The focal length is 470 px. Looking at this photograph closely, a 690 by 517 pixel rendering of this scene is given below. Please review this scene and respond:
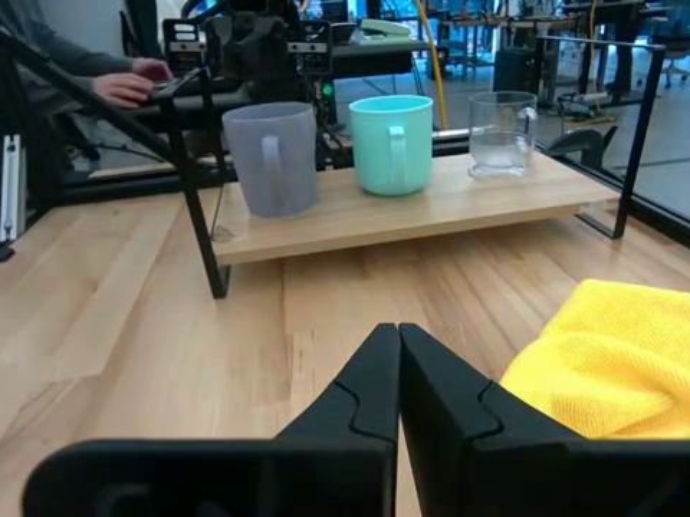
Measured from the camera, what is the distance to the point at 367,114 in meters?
0.446

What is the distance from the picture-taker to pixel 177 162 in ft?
1.189

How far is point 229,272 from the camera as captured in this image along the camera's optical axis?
46.3cm

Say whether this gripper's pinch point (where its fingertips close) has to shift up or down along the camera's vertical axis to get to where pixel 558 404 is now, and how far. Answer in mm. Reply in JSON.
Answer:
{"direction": "down", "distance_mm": 49}

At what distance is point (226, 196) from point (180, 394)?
0.279 m

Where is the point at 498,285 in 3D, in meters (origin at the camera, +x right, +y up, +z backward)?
(0.136, -0.024, -0.406)

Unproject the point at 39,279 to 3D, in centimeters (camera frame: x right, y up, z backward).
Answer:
(-32.0, -2.2, -49.3)

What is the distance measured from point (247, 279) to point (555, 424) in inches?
16.17

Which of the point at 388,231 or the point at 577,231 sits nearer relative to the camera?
the point at 388,231

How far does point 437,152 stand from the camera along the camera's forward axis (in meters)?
0.745

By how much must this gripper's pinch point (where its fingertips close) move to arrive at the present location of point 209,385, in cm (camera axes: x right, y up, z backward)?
(-10.8, -7.0, -21.7)

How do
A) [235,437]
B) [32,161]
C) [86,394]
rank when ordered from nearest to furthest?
[235,437] → [86,394] → [32,161]

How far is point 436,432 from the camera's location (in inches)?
2.84

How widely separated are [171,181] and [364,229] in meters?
0.403

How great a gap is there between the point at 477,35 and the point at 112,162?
195.87 inches

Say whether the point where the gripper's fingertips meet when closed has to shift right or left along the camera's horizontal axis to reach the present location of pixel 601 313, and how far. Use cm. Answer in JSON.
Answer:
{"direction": "right", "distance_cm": 15.7}

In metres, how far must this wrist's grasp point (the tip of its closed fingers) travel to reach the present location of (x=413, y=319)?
0.269

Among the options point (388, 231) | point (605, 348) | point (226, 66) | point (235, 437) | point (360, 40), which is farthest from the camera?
point (360, 40)

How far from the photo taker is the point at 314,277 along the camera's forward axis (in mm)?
445

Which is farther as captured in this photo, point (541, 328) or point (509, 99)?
point (509, 99)

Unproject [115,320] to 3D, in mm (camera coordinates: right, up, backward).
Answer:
(-200, -55, -410)

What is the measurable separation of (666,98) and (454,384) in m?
6.002

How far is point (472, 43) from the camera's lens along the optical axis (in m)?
4.900

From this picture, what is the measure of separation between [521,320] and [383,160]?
0.206 m

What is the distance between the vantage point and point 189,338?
376 millimetres

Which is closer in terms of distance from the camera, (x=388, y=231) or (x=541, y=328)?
(x=541, y=328)

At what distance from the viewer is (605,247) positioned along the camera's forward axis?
0.446 meters
